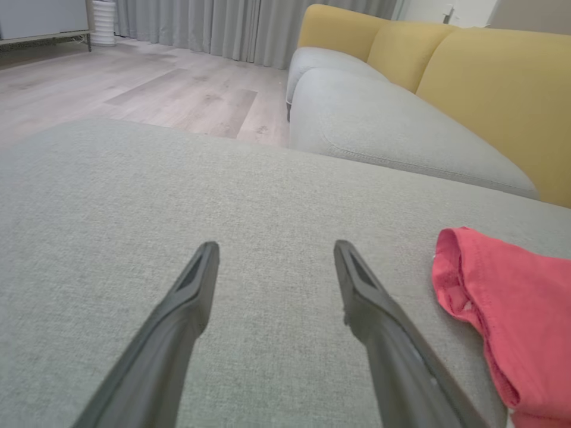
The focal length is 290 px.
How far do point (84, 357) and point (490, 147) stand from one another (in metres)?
0.978

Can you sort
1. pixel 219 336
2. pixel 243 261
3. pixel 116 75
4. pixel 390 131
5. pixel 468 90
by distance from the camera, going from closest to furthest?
pixel 219 336
pixel 243 261
pixel 390 131
pixel 468 90
pixel 116 75

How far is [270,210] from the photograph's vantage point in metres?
0.285

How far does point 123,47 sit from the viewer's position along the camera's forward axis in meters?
2.738

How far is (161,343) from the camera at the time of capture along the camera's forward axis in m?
0.063

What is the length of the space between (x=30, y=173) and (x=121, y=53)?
2.931m

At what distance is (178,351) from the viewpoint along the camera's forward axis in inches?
2.64

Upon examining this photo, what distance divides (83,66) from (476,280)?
8.528 feet

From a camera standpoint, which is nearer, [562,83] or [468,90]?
[562,83]

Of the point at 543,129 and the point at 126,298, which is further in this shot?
the point at 543,129

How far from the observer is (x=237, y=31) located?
325.4cm

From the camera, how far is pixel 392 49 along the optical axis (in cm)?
198.5

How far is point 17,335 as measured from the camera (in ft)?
0.495

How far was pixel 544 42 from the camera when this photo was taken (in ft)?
2.804

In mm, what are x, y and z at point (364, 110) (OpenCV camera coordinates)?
(215, -284, 812)

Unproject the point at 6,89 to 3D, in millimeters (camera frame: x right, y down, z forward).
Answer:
(-1425, -643, 1392)

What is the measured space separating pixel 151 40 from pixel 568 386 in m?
4.151

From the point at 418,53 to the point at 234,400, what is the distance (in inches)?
73.84

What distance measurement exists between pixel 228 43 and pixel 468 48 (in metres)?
2.844

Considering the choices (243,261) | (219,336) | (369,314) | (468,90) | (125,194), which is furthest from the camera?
(468,90)

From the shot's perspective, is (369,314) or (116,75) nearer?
(369,314)

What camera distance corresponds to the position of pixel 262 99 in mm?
2118

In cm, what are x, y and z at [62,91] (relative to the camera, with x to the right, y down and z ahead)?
(-120.3, -66.5, 150.4)
